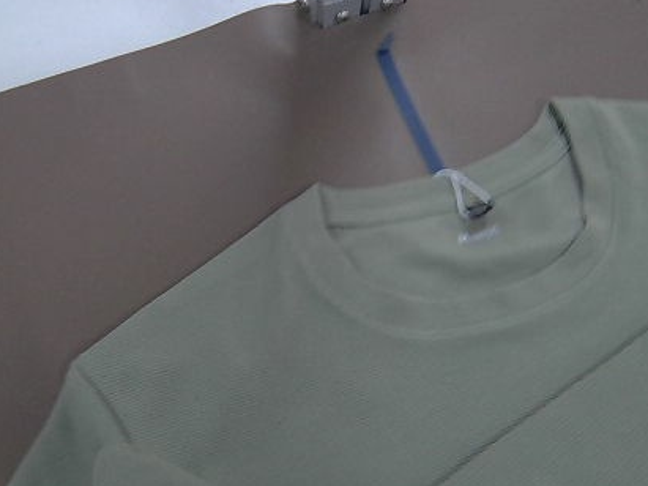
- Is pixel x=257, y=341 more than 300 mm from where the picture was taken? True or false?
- true
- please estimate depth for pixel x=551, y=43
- 496 mm
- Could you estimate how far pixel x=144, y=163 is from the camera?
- 446 mm
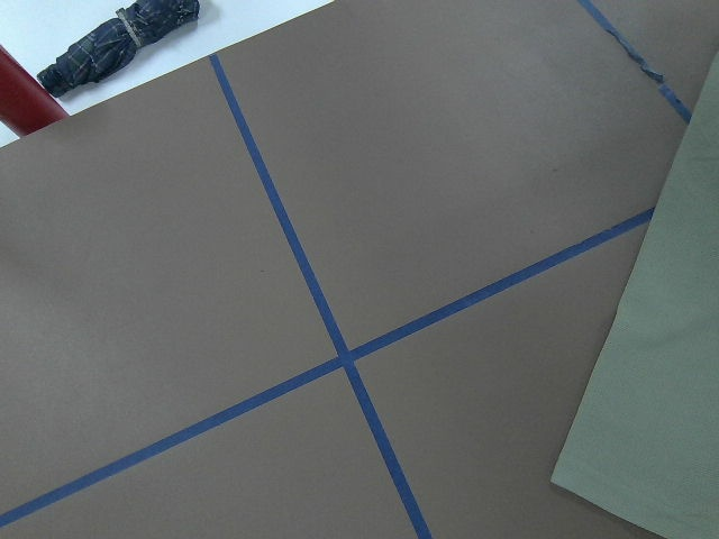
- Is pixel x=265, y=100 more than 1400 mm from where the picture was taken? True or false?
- false
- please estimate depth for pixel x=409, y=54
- 579 mm
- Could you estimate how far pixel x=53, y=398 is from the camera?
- 482 mm
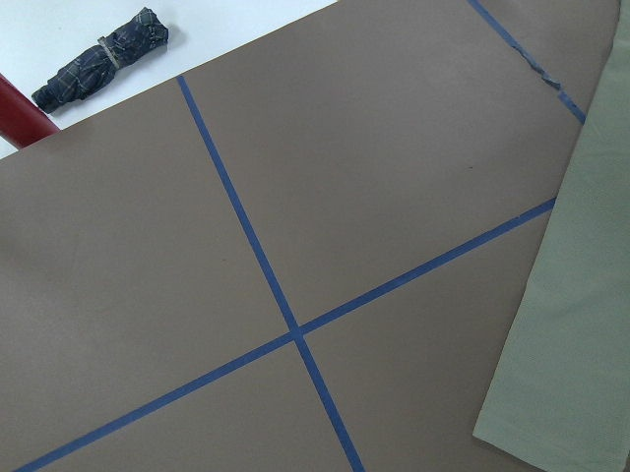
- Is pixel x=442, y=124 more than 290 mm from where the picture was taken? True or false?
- true
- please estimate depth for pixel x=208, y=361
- 475 mm
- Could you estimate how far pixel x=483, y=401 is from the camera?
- 425 mm
